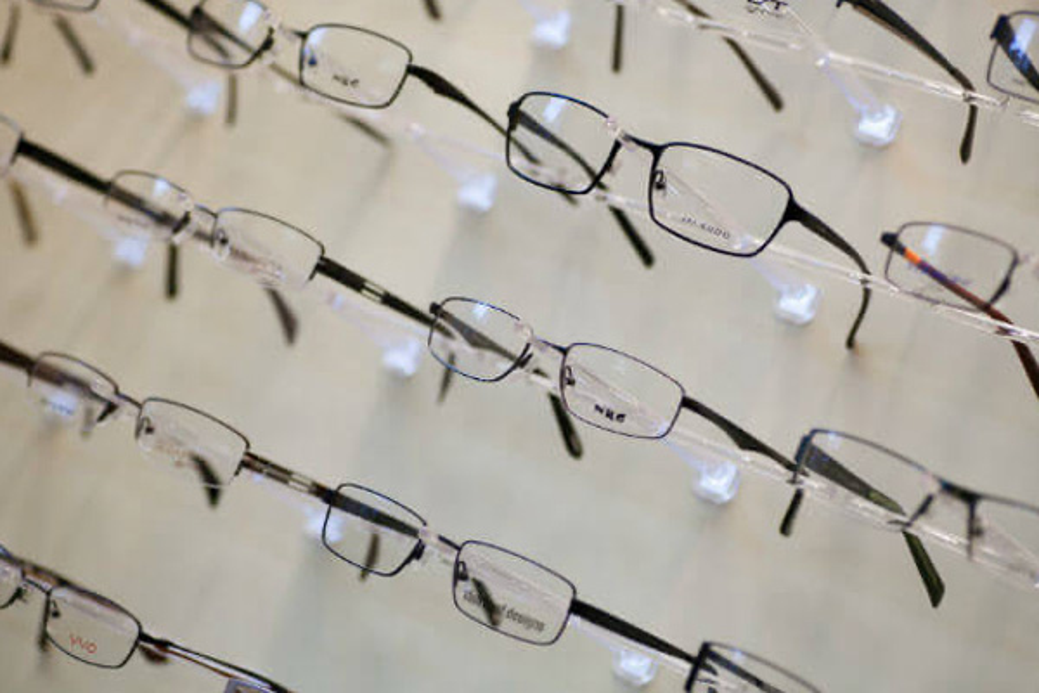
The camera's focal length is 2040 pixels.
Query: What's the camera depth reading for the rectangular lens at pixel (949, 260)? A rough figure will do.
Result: Its depth is about 747 millimetres.
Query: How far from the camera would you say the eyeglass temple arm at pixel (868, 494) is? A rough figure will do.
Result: 748 millimetres.
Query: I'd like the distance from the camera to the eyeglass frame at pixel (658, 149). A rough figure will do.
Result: The depth is 789 millimetres.
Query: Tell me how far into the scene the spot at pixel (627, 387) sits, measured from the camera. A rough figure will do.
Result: 783 millimetres from the camera.
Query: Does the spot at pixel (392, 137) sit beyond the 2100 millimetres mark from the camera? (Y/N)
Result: N
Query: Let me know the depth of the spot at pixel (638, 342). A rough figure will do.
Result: Estimated at 835 millimetres.
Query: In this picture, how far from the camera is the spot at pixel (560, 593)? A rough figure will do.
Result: I'd say 784 millimetres.
